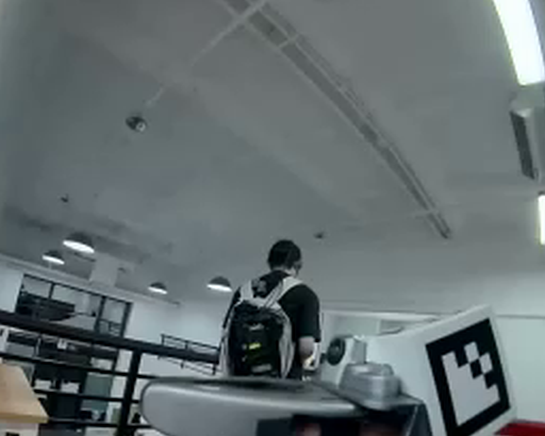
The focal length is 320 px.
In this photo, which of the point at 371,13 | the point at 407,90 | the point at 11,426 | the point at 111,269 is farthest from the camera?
the point at 111,269

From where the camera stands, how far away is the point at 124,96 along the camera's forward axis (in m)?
3.342

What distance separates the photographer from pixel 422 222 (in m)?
4.989

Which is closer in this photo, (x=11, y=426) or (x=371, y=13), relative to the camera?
(x=11, y=426)

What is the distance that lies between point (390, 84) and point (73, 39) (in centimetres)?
292.1

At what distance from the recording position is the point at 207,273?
7750 millimetres

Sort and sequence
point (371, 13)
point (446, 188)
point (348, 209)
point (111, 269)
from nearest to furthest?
point (371, 13), point (446, 188), point (348, 209), point (111, 269)

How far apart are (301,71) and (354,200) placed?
244.6cm

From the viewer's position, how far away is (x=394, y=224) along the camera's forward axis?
517.6cm

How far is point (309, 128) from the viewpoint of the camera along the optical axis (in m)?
3.539

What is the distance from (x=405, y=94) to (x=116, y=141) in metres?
3.476

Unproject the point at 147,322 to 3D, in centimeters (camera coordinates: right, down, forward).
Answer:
(-290.7, 241.3, 684.4)

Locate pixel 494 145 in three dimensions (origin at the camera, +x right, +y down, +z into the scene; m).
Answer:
(2.330, -0.820, 3.165)

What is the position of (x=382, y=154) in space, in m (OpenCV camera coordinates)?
(1.232, -0.732, 3.654)

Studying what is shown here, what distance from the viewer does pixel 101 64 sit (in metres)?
2.925

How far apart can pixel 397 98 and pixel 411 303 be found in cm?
380.2

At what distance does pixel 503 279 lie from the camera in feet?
14.758

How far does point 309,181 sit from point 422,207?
1.634m

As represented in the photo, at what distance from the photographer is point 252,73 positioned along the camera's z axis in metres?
2.949

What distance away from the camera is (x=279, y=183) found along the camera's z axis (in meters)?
4.639

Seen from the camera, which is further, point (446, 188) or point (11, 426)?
point (446, 188)

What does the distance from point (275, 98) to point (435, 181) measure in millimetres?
2219

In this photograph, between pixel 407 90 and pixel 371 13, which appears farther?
pixel 407 90
